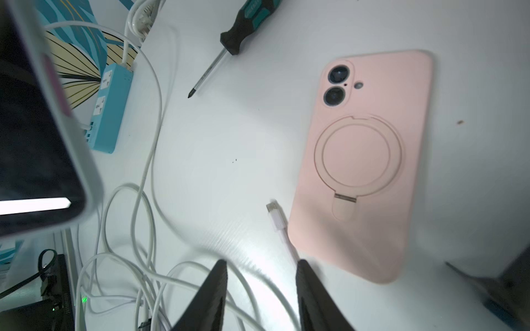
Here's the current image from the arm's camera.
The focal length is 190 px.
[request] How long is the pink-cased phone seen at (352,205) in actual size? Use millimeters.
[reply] 155 millimeters
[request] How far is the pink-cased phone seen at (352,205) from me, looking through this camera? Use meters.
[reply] 0.134 meters
